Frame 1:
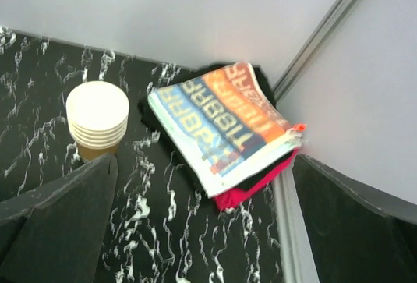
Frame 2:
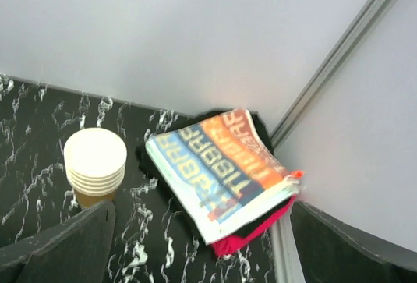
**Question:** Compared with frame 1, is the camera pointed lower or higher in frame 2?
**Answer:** Higher

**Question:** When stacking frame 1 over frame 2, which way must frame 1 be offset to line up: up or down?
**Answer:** Down

